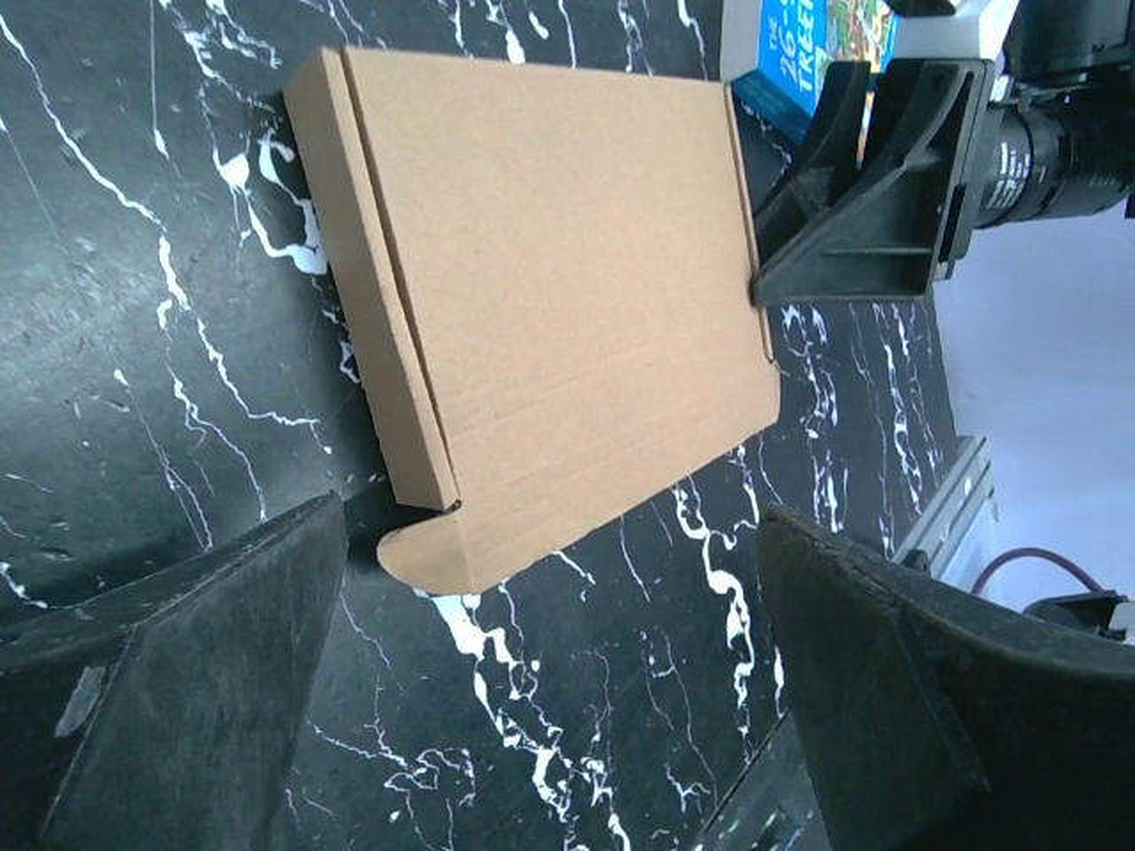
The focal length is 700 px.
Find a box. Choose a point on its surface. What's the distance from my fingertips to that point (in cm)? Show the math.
Where the fingertips would meet: pixel (546, 518), depth ≈ 14.9 cm
Box: pixel (541, 249), depth ≈ 23.3 cm
Forward = object depth − fingertip depth = 23.3 − 14.9 = 8.4 cm
Right of the fingertips ≈ -0.3 cm
Down from the fingertips ≈ -7.9 cm
Distance = √(forward² + right² + down²) = √(8.4² + (-0.3)² + (-7.9)²) = 11.5 cm
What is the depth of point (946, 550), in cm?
60.4
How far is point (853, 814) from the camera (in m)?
0.099
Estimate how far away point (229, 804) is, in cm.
9.8
